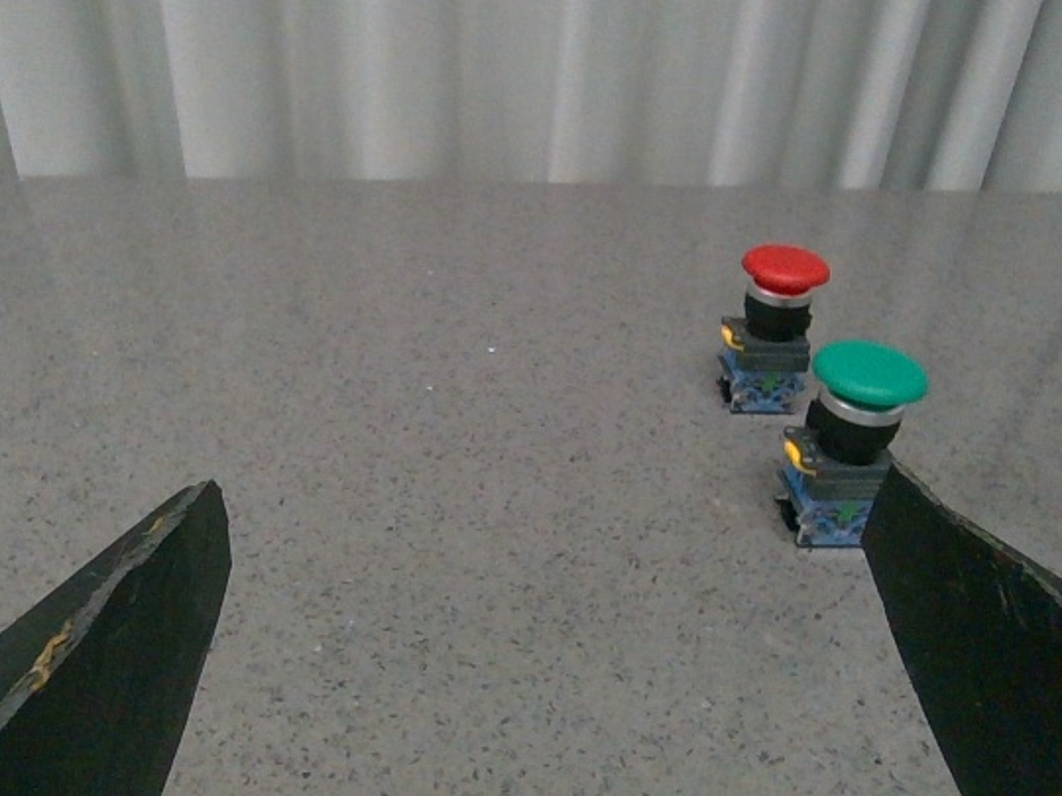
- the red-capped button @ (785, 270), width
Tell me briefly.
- I'd estimate 37 mm.
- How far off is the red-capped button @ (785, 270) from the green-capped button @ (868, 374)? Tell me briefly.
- approx 88 mm
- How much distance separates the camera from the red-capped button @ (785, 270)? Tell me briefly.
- The red-capped button @ (785, 270) sits about 349 mm away.
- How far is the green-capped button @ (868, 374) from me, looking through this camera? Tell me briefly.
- Somewhere near 273 mm.
